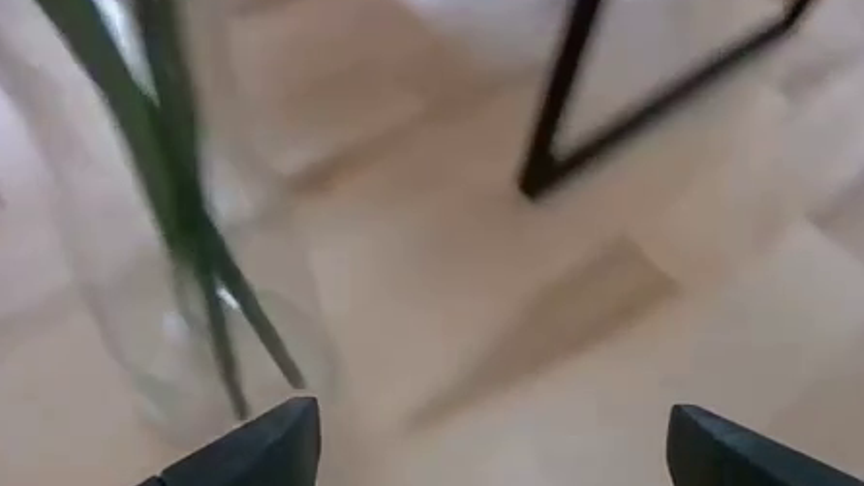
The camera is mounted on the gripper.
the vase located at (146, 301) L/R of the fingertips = left
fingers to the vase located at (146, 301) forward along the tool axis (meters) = 0.091
